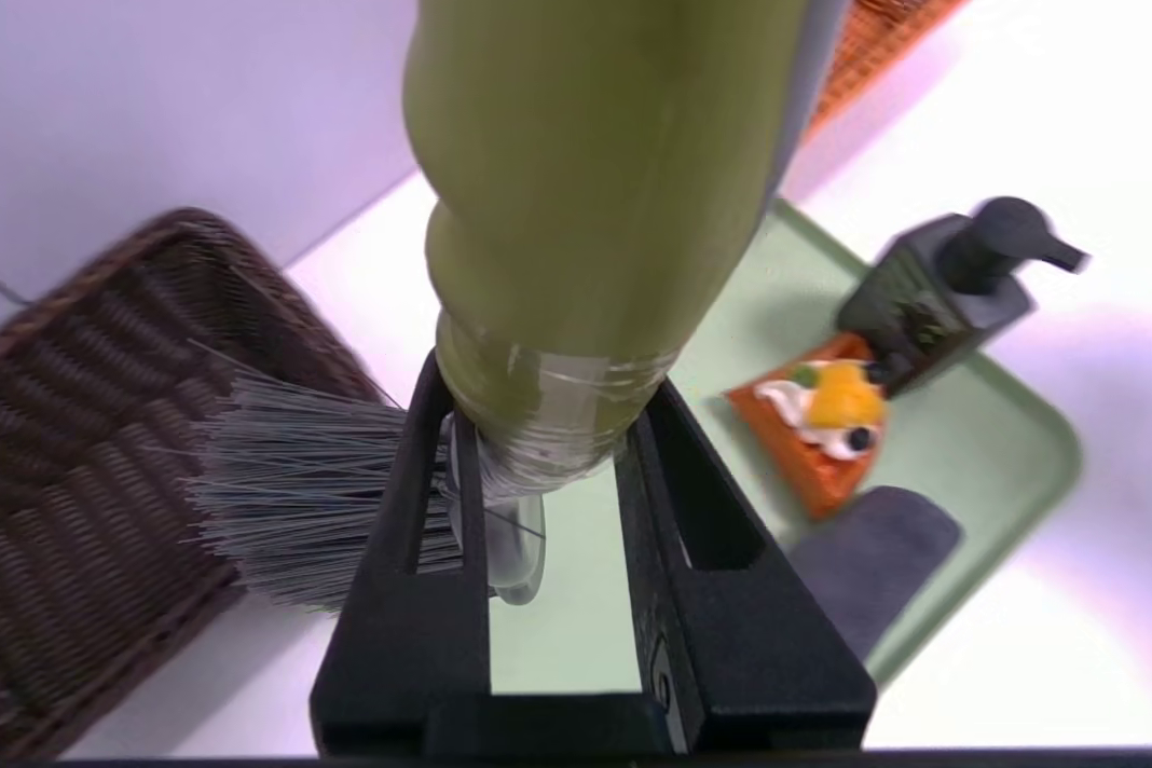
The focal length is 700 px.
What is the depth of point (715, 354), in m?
0.44
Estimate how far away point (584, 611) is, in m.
0.39
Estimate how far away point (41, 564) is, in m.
0.42
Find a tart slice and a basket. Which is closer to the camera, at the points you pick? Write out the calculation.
Tart slice: pixel (813, 410), depth: about 36.3 cm
Basket: pixel (8, 588), depth: about 41.7 cm
Depths: 36.3 < 41.7
Answer: tart slice
